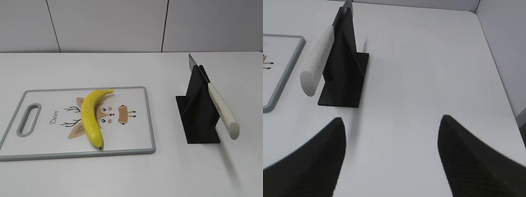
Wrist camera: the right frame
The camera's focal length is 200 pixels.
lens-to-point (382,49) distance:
50.8 centimetres.
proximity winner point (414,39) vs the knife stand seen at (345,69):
The knife stand seen at (345,69).
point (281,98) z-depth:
40.4 centimetres.
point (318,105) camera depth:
39.7 centimetres.
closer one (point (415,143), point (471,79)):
Point (415,143).
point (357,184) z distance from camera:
31.3 centimetres.
